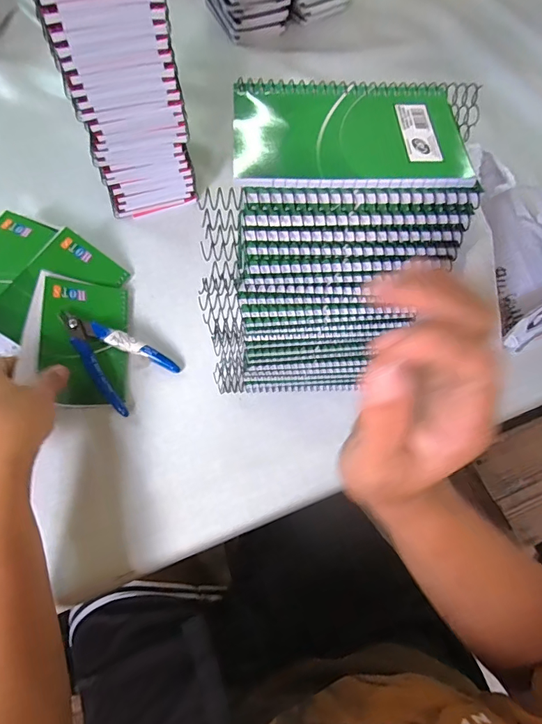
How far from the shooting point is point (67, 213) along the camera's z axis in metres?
0.508

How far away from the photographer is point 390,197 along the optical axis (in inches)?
8.90

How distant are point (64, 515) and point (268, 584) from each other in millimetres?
260

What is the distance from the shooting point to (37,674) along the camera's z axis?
260 mm

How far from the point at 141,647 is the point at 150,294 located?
383mm

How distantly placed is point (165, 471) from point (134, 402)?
7.6cm

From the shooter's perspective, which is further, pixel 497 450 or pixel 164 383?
pixel 497 450

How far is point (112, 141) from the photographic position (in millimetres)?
418

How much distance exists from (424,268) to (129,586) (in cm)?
49.7

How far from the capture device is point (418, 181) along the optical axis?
22.5cm

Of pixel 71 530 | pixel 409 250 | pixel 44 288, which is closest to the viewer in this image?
pixel 409 250

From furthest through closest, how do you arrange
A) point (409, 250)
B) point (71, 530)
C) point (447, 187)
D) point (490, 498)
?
point (490, 498) > point (71, 530) > point (409, 250) > point (447, 187)

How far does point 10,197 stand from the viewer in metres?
0.522

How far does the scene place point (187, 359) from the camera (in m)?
0.430

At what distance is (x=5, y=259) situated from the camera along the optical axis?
0.423 m

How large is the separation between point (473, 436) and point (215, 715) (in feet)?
1.254

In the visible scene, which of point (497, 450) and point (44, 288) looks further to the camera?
point (497, 450)

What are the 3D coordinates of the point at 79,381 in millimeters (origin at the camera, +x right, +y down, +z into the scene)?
(-180, 19, 393)

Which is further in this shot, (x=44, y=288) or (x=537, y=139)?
(x=537, y=139)

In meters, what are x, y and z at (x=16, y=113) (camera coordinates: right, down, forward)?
(-0.359, -0.350, 0.588)

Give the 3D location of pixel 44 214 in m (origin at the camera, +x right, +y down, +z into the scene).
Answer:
(-0.276, -0.179, 0.508)

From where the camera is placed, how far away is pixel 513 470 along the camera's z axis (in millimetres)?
1028

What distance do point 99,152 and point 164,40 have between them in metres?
0.128
